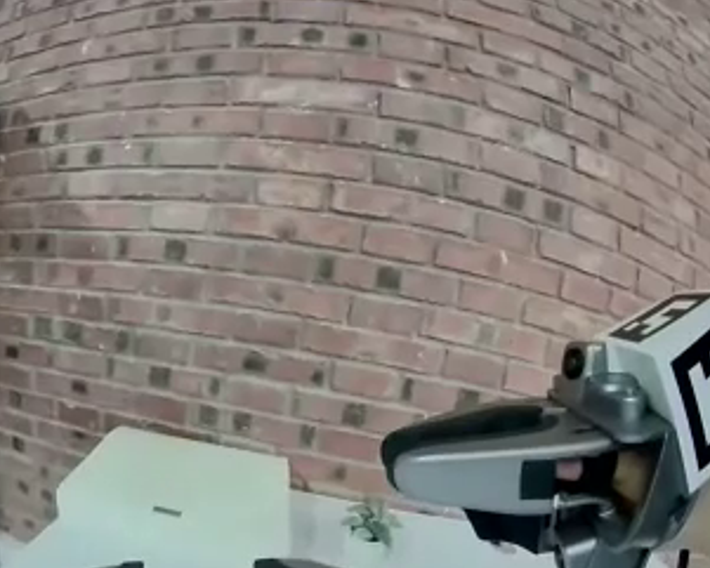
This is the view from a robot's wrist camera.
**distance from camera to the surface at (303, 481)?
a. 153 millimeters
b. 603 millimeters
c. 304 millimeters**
b.

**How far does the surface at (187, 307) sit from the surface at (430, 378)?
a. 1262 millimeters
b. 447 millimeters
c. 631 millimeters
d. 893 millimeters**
b.

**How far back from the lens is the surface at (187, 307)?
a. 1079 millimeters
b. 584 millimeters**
b.

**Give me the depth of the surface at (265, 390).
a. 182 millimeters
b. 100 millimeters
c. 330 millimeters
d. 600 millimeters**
d.

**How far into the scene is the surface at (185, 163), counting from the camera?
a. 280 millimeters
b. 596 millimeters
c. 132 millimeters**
b.

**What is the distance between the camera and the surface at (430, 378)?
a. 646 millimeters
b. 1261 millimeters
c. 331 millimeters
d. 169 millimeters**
a.

